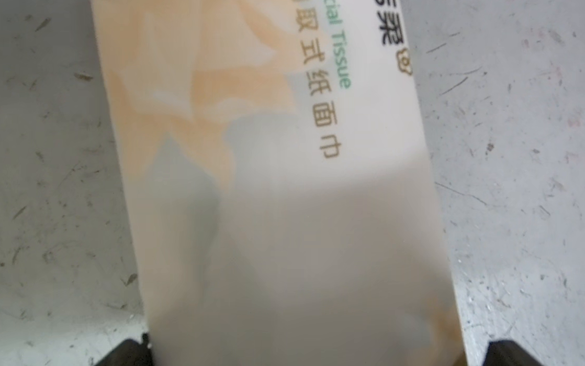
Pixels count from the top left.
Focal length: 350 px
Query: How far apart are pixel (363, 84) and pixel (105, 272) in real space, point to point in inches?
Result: around 4.8 inches
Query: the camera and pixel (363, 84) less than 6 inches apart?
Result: yes
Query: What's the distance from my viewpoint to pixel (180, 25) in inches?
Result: around 3.6 inches
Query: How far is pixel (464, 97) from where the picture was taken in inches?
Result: around 5.9 inches
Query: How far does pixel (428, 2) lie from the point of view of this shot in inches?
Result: around 5.9 inches
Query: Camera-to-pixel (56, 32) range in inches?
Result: around 5.7 inches
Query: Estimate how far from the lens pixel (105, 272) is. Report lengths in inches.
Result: around 5.8 inches
